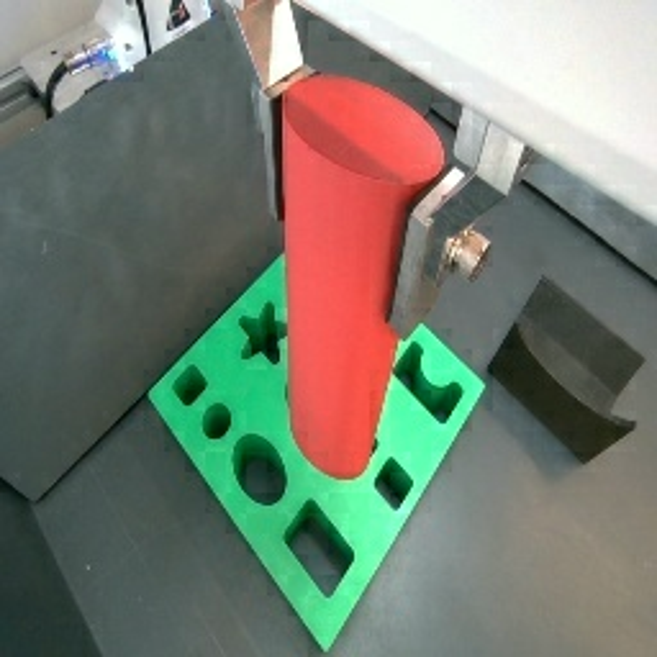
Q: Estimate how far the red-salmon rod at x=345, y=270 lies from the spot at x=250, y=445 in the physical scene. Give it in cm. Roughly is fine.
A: 27cm
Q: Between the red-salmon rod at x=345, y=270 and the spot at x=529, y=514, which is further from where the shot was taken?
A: the spot at x=529, y=514
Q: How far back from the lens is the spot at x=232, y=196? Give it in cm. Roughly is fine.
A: 46cm
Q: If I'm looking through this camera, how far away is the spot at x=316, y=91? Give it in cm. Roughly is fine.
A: 14cm
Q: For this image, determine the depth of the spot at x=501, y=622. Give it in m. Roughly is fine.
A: 0.35m
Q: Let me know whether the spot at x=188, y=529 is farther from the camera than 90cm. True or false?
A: false
